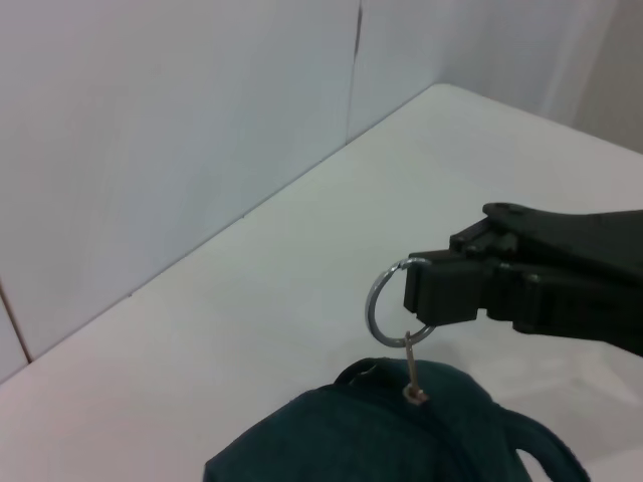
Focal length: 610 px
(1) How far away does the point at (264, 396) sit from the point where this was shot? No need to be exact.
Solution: 43 cm
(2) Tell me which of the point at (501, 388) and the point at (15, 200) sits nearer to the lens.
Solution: the point at (15, 200)
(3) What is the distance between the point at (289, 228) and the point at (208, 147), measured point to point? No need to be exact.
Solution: 12 cm
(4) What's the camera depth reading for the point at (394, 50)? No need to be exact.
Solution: 64 cm
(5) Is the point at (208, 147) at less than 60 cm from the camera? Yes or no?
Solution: yes
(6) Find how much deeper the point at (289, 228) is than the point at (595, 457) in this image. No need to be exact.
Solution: 15 cm
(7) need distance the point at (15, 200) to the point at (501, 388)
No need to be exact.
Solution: 35 cm
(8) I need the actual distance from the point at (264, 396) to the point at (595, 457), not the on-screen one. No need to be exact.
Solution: 22 cm
